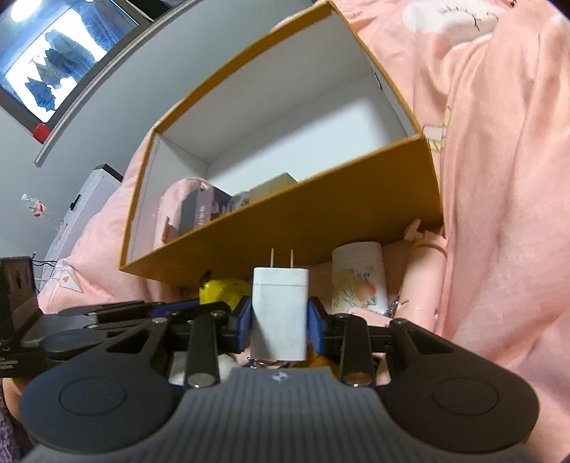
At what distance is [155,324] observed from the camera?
3.27 inches

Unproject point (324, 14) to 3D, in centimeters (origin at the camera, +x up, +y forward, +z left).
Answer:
(23.4, 19.8, -4.6)

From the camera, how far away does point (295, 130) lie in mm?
319

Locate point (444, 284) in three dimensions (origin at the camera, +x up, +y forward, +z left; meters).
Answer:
(-0.029, 0.152, -0.109)

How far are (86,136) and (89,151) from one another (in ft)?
0.280

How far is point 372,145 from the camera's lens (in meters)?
0.245

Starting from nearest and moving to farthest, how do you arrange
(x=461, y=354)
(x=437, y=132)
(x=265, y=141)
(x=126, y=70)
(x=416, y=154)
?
1. (x=461, y=354)
2. (x=416, y=154)
3. (x=437, y=132)
4. (x=265, y=141)
5. (x=126, y=70)

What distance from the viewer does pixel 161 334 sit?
7.6 centimetres

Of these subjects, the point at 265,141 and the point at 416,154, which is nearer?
the point at 416,154

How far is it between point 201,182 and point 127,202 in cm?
13.2

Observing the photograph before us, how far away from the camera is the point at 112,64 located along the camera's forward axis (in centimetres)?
95.3

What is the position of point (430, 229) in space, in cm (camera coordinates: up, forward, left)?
(0.9, 18.3, -11.6)

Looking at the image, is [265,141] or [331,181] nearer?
[331,181]

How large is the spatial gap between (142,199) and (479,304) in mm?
342

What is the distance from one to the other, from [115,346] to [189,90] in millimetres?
1571

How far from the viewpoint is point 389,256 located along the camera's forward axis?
0.199 meters

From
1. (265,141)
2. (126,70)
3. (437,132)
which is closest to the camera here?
(437,132)

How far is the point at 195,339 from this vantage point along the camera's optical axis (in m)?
0.075

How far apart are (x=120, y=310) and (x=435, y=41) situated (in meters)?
0.398

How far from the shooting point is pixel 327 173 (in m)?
0.127

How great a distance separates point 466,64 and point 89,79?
1.569 metres

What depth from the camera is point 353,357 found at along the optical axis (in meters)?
0.067

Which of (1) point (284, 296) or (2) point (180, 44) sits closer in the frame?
(1) point (284, 296)
